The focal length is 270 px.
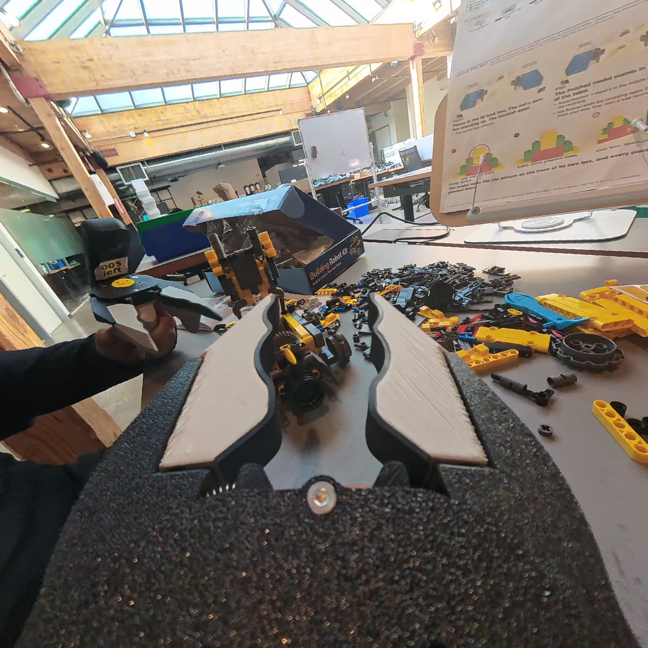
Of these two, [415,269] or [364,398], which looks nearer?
[364,398]

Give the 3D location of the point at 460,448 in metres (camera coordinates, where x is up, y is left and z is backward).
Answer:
(-0.030, -0.032, -0.065)

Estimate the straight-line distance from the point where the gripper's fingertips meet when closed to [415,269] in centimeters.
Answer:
34.5

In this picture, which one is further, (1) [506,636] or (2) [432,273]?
(2) [432,273]

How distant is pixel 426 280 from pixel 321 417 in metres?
0.270

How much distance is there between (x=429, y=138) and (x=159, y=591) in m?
5.114

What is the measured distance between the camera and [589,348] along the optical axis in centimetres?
21.3

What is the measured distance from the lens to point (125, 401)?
1.673m

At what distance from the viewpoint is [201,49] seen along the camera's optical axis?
439.6cm

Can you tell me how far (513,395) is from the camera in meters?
0.207

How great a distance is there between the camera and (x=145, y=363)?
0.425 meters

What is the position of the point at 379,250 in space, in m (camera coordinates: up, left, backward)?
(0.176, -0.134, -0.652)

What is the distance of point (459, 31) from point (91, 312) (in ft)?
18.880

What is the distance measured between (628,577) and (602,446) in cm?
6.7

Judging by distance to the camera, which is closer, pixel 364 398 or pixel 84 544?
pixel 84 544

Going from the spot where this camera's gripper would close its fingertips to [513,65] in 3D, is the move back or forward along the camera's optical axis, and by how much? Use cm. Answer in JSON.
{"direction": "forward", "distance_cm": 26.2}

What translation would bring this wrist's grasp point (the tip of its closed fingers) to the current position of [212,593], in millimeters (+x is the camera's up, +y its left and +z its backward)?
(-54, 16, 112)

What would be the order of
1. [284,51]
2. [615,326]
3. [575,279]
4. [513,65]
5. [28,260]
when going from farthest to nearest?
[284,51] → [28,260] → [513,65] → [575,279] → [615,326]

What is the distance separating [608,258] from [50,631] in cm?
52.7

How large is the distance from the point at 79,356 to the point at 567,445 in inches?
22.55

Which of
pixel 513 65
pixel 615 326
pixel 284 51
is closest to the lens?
pixel 615 326

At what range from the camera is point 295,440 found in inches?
8.67

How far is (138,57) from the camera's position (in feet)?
13.427

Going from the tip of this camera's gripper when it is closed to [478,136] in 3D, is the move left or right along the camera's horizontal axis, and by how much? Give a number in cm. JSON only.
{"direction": "right", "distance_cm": 25.0}

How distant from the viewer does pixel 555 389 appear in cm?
20.1

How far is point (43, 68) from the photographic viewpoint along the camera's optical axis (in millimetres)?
3678

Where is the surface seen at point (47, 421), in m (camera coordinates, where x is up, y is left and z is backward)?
(-0.298, 0.844, -0.830)
